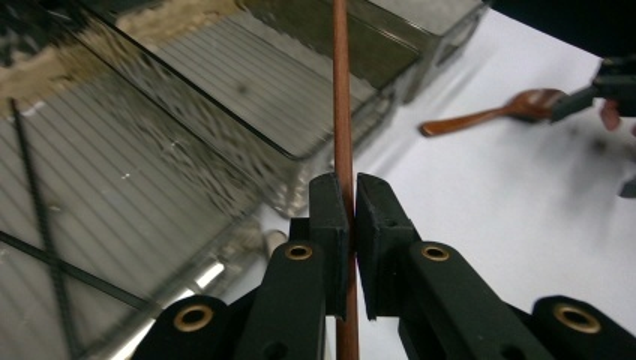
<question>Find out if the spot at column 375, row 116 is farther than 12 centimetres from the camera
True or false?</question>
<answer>True.</answer>
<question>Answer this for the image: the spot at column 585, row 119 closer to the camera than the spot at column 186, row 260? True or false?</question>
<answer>False.</answer>
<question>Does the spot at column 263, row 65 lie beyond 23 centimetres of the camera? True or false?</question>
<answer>True.</answer>
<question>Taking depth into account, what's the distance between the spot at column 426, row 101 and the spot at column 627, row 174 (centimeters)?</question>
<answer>Approximately 21.0 centimetres.</answer>
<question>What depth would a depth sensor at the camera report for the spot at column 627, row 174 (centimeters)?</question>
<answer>Approximately 32.3 centimetres.</answer>
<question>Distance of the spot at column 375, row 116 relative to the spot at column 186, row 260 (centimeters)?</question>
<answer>Approximately 17.2 centimetres.</answer>
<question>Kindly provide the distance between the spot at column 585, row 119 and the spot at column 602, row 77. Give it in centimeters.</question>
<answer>Approximately 8.4 centimetres.</answer>
